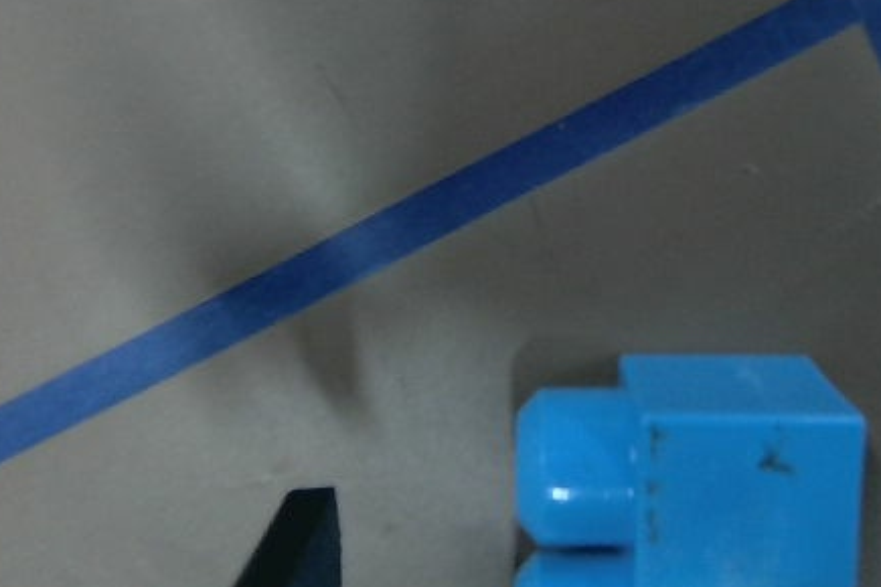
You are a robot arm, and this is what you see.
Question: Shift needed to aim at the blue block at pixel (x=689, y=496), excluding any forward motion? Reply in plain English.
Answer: Relative to where the gripper currently aims, the blue block at pixel (x=689, y=496) lies 0.009 metres to the right and 0.004 metres up.

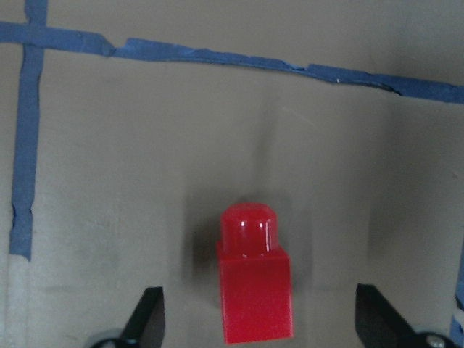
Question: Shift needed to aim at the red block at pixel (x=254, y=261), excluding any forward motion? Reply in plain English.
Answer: Relative to where the gripper currently aims, the red block at pixel (x=254, y=261) lies 0.003 metres to the left and 0.021 metres up.

